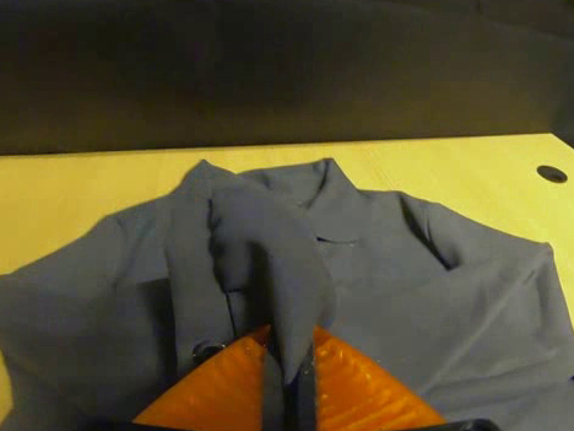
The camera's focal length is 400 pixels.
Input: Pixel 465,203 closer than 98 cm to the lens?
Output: yes
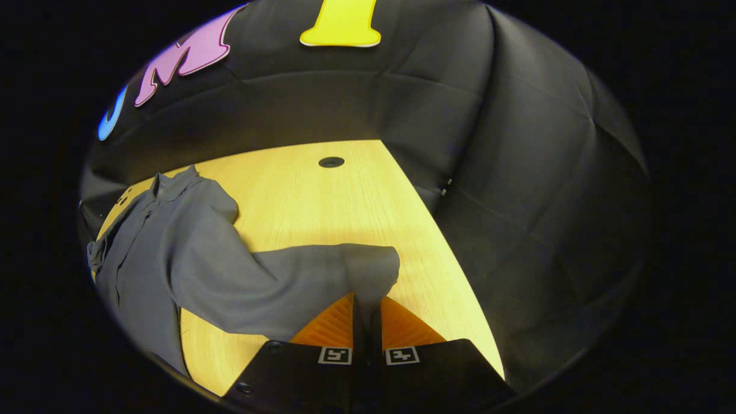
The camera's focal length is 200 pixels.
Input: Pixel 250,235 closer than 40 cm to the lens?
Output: yes
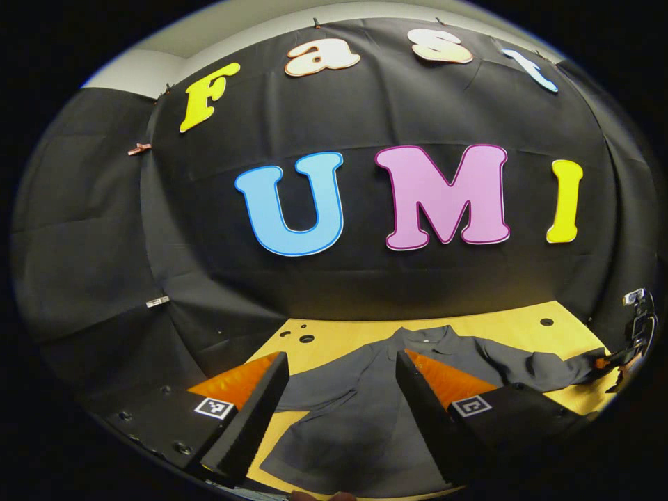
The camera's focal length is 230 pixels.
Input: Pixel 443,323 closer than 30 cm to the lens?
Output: no
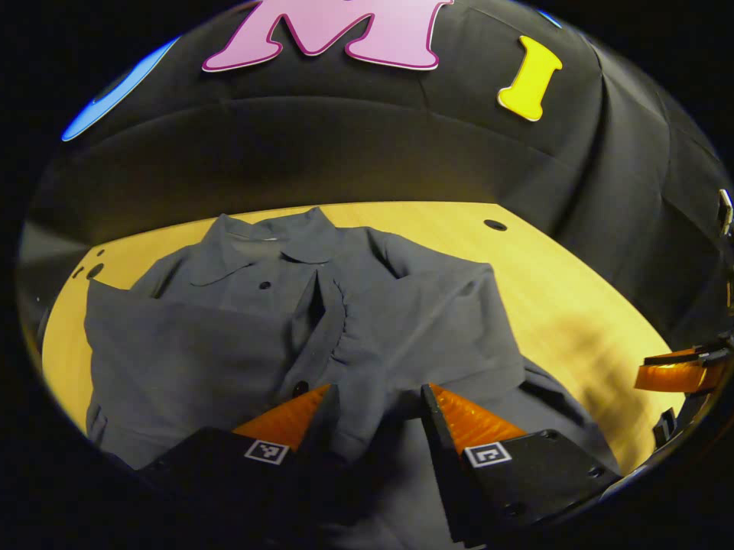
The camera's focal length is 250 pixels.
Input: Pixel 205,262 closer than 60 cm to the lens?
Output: yes
